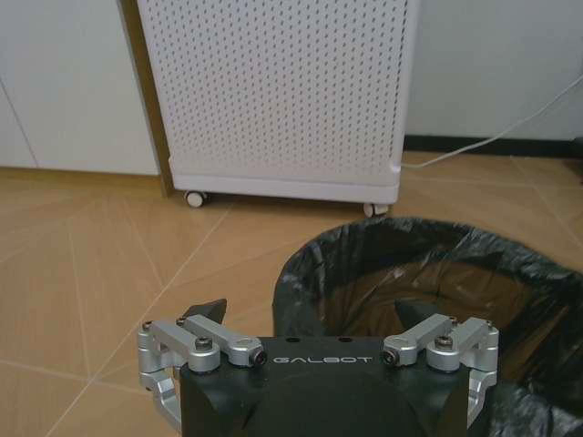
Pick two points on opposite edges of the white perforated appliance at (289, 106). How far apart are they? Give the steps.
True size ≈ 54.1 cm
Endpoints: (161, 106), (406, 106)
Size in the image = 406 - 161 = 245 px
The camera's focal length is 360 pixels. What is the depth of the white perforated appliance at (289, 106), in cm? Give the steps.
Depth = focal length · true size / size in the image = 360 · 54.1 / 245 = 79.5 cm
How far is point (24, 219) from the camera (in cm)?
93.3
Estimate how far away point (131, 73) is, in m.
0.827
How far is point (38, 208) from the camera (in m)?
0.985
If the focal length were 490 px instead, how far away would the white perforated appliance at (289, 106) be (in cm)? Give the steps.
Depth = focal length · true size / size in the image = 490 · 54.1 / 245 = 108.2 cm
